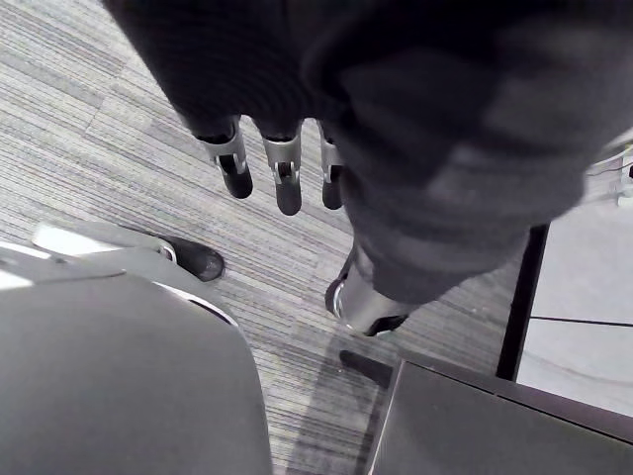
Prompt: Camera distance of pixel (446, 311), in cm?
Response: It's about 73.1 cm away.

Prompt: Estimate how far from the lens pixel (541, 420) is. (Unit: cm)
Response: It's roughly 25.4 cm from the lens.

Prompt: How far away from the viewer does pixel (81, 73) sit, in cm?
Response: 51.7 cm or so.

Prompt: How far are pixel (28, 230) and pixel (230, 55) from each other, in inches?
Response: Approximately 24.2 in.

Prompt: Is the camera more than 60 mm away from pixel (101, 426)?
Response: yes

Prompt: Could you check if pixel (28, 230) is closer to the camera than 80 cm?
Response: yes

